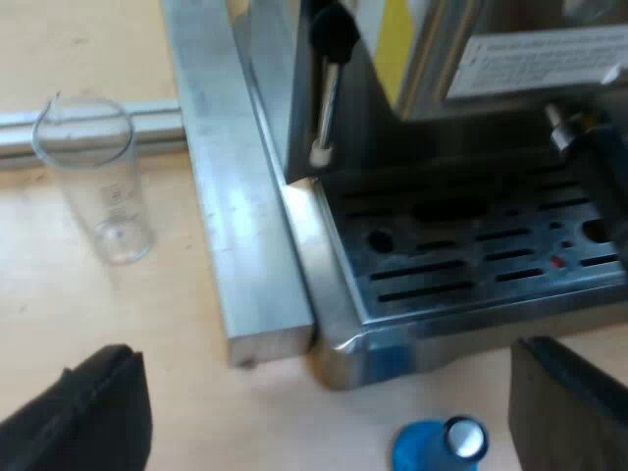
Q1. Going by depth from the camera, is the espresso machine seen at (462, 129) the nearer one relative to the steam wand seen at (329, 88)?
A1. nope

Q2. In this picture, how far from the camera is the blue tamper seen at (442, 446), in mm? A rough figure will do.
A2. 305 mm

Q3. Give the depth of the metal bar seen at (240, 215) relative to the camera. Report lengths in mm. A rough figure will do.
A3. 382 mm

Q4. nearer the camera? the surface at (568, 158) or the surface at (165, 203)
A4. the surface at (568, 158)

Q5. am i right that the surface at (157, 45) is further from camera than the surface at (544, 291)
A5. yep

